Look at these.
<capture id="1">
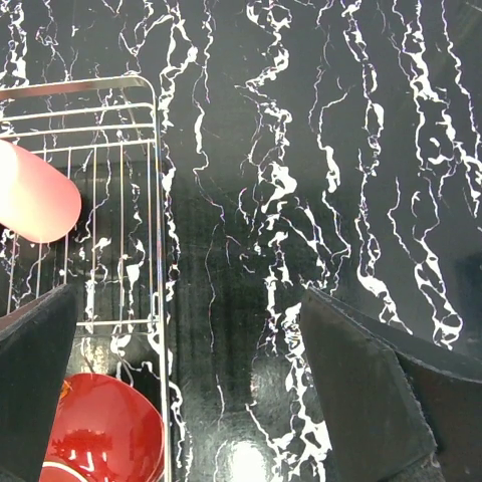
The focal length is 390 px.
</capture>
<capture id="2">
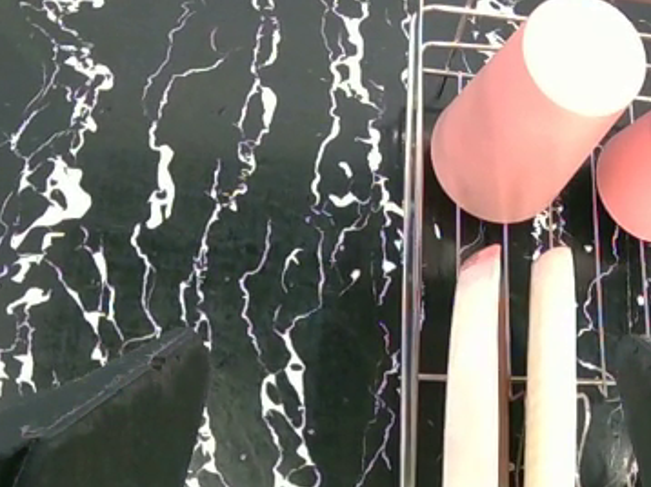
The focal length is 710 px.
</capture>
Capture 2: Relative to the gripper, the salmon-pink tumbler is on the right.
